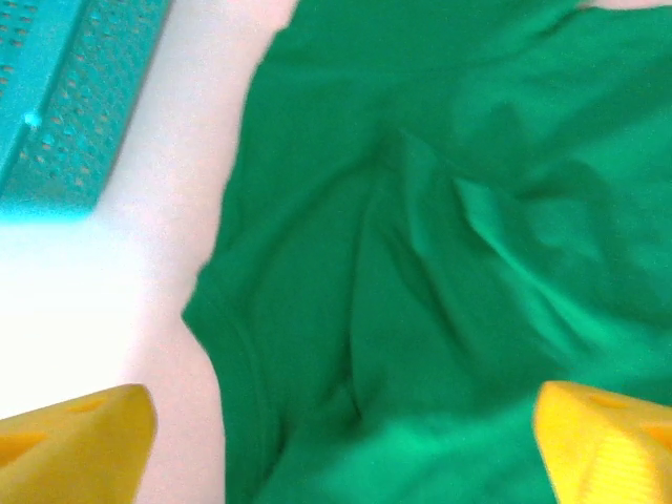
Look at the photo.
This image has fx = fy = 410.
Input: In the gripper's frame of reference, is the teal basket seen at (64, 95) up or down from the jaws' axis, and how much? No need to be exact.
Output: 6 cm up
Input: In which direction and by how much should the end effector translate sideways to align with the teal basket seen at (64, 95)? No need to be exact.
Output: 13 cm to the left
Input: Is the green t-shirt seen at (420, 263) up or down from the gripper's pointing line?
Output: down
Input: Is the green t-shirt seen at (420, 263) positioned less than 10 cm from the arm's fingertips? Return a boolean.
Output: false
